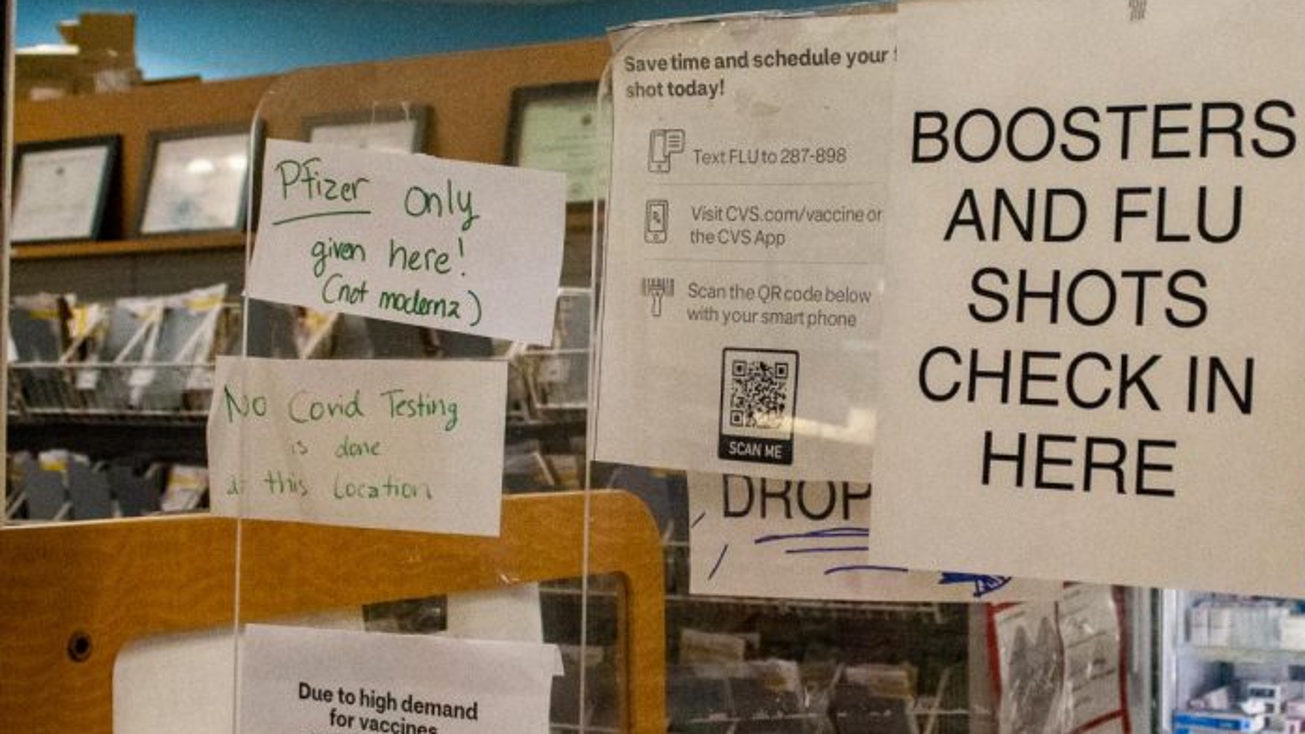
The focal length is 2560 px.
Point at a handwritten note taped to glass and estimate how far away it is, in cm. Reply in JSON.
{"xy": [410, 238], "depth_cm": 161.1}
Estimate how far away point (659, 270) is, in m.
1.54
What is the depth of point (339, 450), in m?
1.63
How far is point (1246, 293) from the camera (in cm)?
139.4
